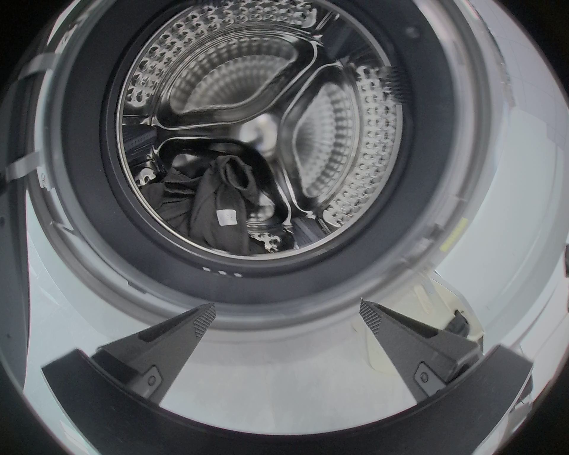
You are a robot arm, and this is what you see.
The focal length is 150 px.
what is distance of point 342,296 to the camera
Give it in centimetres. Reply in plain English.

Seen from the camera, point 342,296 lies at a depth of 16.1 cm.

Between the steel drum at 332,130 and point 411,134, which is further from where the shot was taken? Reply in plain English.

Given point 411,134 and the steel drum at 332,130, the farther one from the lens is the steel drum at 332,130.

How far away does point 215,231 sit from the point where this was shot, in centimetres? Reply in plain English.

In camera coordinates, point 215,231 has a depth of 19.8 cm.

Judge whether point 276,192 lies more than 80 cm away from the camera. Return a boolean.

False

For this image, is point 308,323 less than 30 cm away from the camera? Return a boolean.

True

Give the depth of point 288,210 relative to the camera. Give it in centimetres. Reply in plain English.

In this image, the depth of point 288,210 is roughly 42.6 cm.

